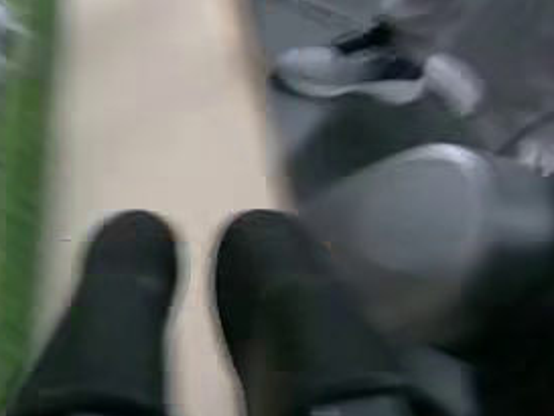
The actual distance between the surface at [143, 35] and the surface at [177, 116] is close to 31 millimetres.
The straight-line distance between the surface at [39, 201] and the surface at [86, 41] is 57 millimetres.
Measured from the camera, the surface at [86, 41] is 205 millimetres away.
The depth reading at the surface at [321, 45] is 1333 millimetres.
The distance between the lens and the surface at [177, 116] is 196 millimetres.
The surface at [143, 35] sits 212 millimetres from the camera.
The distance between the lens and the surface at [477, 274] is 299 millimetres.
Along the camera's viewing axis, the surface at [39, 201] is 168 millimetres out.
